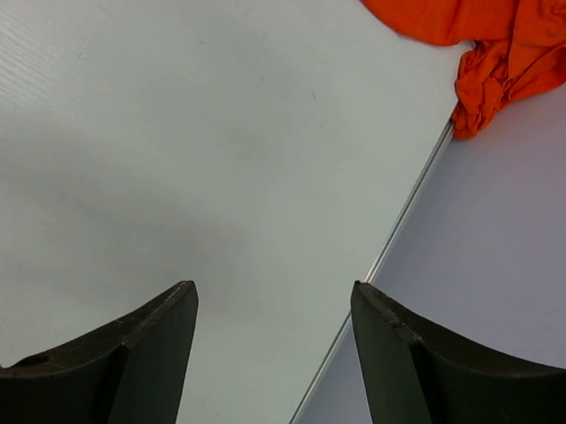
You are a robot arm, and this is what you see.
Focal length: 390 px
1. The orange cloth at (530, 42), left or right of the fingertips, and how much?
27.3 centimeters right
2. Give the along-axis distance from the fingertip plane to the orange cloth at (530, 42).
About 34.5 centimeters
